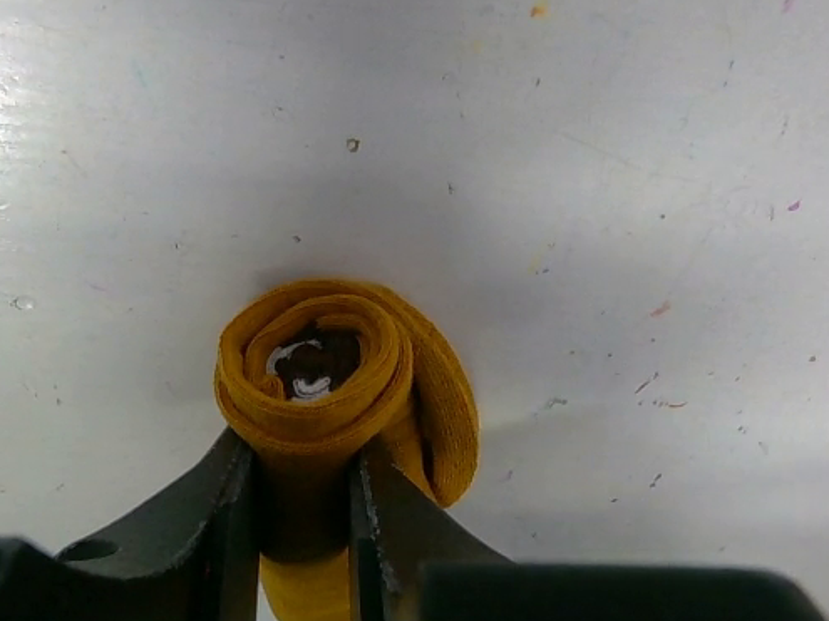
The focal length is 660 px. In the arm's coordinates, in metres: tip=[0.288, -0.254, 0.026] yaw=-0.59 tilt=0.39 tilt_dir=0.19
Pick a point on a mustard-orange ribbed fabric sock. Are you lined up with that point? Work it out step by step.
Mustard-orange ribbed fabric sock: at (290, 441)
Going straight down, the gripper lands at: (311, 430)
Gap right in the picture ≈ -0.009 m
Gap up in the picture ≈ 0.018 m
Picture right, in the arm's axes = (cos(yaw), sin(yaw)) = (cos(-0.59), sin(-0.59)) = (0.831, -0.556)
Picture up, in the arm's axes = (-sin(yaw), cos(yaw)) = (0.556, 0.831)
Move = gap right · picture right + gap up · picture up = -0.009 · (0.831, -0.556) + 0.018 · (0.556, 0.831) = (0.003, 0.020) m
Target = tip + move = (0.288, -0.254) + (0.003, 0.020) = (0.291, -0.234) m
Length of the move = √(0.003² + 0.020²) = 0.02022 m
Lined up (within 0.02 m)? 0.02022 ≥ 0.02, so no
